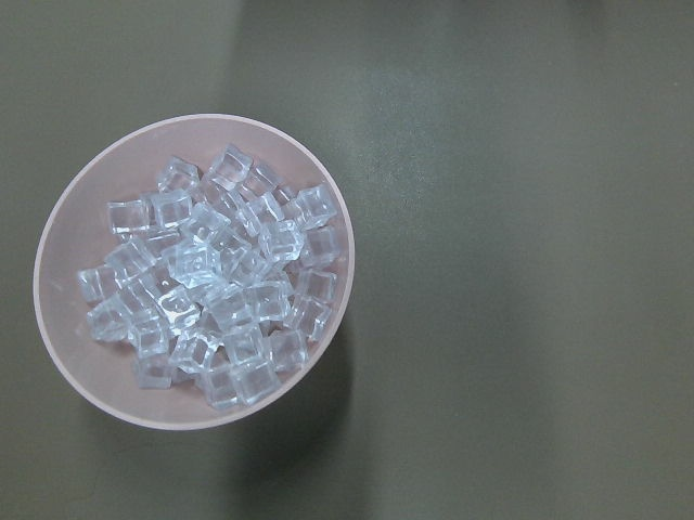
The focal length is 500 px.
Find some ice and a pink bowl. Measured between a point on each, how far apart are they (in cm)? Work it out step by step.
Ice: at (171, 206), depth ≈ 35.6 cm
Pink bowl: at (76, 243), depth ≈ 33.9 cm
Gap across the image ≈ 6.4 cm
Depth gap = 35.6 - 33.9 = 1.7 cm
Straight-line distance = sqrt(gap across the image^2 + depth gap^2) = sqrt(6.4^2 + 1.7^2) = 6.6 cm
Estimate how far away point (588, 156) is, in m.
0.416
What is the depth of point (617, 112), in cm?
42.5
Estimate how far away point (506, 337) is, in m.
0.380
